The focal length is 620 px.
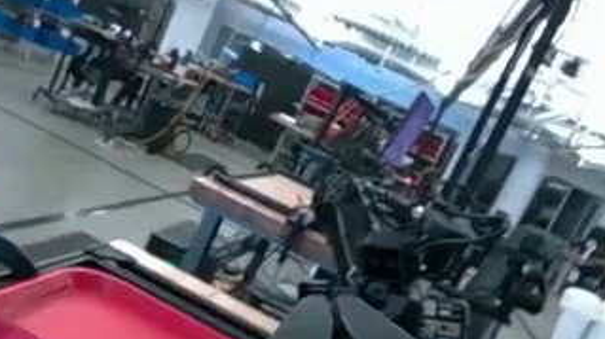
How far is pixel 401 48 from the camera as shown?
18.614 feet

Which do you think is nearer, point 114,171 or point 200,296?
point 200,296

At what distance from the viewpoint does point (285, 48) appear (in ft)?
19.33

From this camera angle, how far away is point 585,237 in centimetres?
539.5

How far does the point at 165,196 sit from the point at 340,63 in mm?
2061

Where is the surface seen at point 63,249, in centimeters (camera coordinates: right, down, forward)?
(-124.7, 41.6, 312.9)

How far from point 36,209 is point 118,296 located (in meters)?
2.98

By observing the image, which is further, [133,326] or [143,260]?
[143,260]

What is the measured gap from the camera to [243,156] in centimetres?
599.1

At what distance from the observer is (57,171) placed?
4.43 m

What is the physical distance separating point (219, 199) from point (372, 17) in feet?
13.54

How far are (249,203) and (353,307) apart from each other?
1.85 meters

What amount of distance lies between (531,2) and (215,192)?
5.479ft

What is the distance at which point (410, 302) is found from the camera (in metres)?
0.63

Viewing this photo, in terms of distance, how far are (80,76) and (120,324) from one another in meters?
5.69

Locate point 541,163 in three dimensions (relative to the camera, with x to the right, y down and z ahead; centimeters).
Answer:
(211.7, -4.1, 554.6)

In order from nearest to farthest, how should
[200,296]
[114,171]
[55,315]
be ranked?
1. [55,315]
2. [200,296]
3. [114,171]

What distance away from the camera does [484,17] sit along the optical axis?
217.83 inches

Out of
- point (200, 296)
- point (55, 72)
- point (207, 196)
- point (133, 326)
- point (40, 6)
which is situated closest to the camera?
point (133, 326)

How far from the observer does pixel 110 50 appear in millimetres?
5906

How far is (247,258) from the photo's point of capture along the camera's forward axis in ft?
8.68

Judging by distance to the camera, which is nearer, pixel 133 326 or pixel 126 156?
pixel 133 326

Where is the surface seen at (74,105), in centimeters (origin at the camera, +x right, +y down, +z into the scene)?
(-225.5, -63.1, 605.2)
